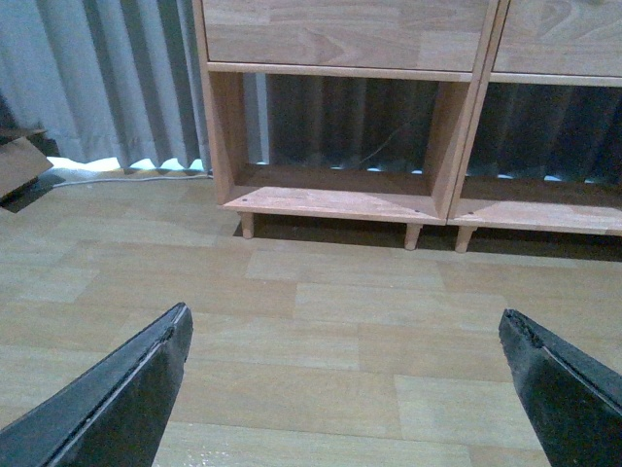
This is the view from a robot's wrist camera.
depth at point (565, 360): 3 in
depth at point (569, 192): 45 in
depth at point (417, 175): 48 in
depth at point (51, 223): 45 in
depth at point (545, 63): 30 in
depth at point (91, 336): 31 in
